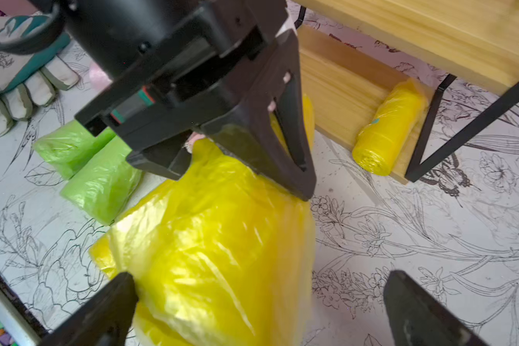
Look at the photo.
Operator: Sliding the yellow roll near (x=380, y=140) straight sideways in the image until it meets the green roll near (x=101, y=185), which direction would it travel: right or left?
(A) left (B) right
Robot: (A)
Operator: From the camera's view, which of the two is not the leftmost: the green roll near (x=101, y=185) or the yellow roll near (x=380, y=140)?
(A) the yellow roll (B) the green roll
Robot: (A)
